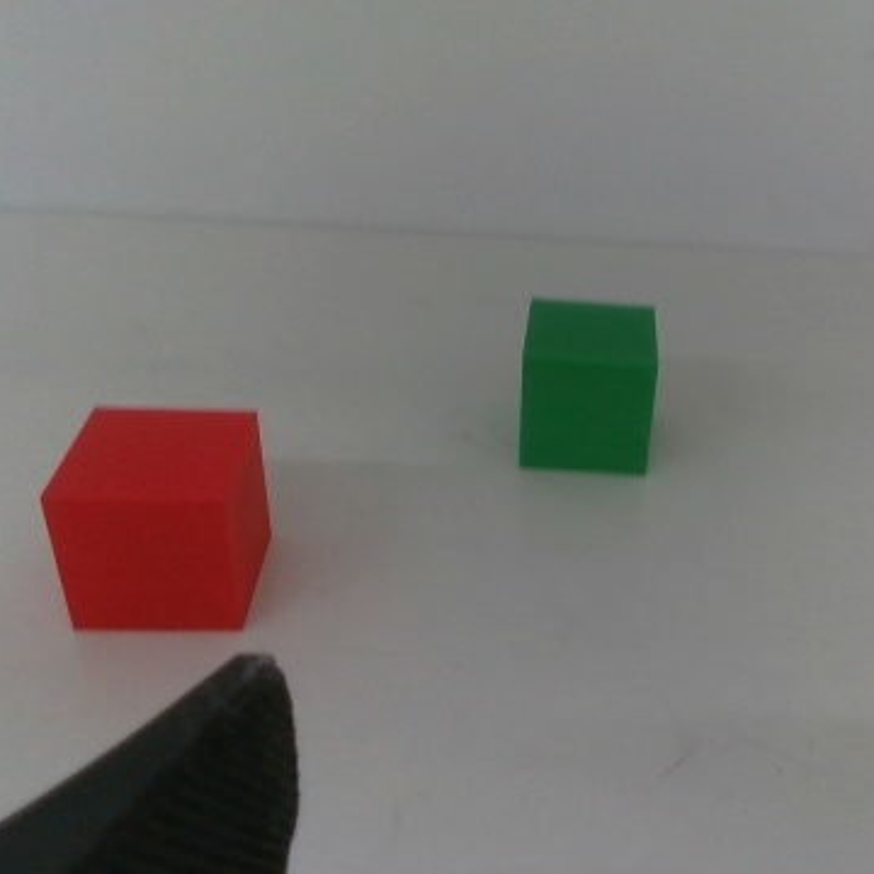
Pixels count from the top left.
From the camera's view, which way should the red cube near [156, 515] not be slid if it is meant to get closer to the green cube near [591, 384] sideways: right or left? Answer: Left
If the picture were mirrored horizontally, on which side of the red cube near [156, 515] would the green cube near [591, 384] show up, left or right? Answer: Left
